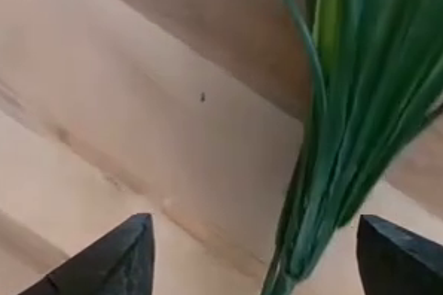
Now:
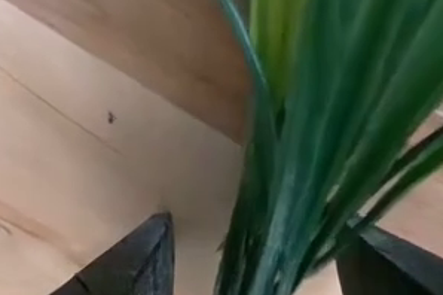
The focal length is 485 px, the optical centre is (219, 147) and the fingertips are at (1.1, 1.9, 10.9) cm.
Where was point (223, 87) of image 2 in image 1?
[290, 76]
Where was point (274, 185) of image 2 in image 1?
[317, 163]
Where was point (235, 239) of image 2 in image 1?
[292, 193]
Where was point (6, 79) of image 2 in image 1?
[130, 69]
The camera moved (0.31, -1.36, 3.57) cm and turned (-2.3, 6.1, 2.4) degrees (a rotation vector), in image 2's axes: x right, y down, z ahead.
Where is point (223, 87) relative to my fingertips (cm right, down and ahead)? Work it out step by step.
In image 1: (290, 76)
Lens distortion: small
Without the rotation = (290, 76) rotated by (2.3, -6.1, -2.4) degrees = (235, 55)
Shift in y = 55 - 87 = -32 px
Pixels from centre = 55 - 147 = -92 px
Depth = (focal length × move down - pixels from centre × move ahead) / shift = (485 × (-1.36) - (-92) × 3.57) / (-32) = (-659.6 - (-328.44)) / (-32) = -331.16 / (-32) = 10.3 cm
Right of the camera = (x - centre x) × depth / focal length = (223 - 219) × 10.3 / 485 = 0.1 cm
Down from the camera = (y - centre y) × depth / focal length = (87 - 147) × 10.3 / 485 = -1.3 cm
From the fingertips = (right, down, depth) - fingertips = (0.1, -1.3, 10.3) - (1.1, 1.9, 10.9) = (-1.0, -3.2, -0.6) cm
Is that point where the fingertips would close? no
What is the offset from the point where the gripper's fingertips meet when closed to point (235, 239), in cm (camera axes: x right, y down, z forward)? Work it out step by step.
In image 1: (292, 193)
Lens distortion: small
Without the rotation = (292, 193) rotated by (2.3, -6.1, -2.4) degrees = (241, 171)
Shift in y = 171 - 239 = -68 px
Pixels from centre = 171 - 147 = 24 px
Depth = (focal length × move down - pixels from centre × move ahead) / shift = (485 × (-1.36) - 24 × 3.57) / (-68) = (-659.6 - 85.68) / (-68) = -745.28 / (-68) = 11.0 cm
Right of the camera = (x - centre x) × depth / focal length = (235 - 219) × 11.0 / 485 = 0.4 cm
Down from the camera = (y - centre y) × depth / focal length = (239 - 147) × 11.0 / 485 = 2.1 cm
From the fingertips = (right, down, depth) - fingertips = (0.4, 2.1, 11.0) - (1.1, 1.9, 10.9) = (-0.7, 0.2, 0.1) cm
Is that point where the fingertips would close? yes
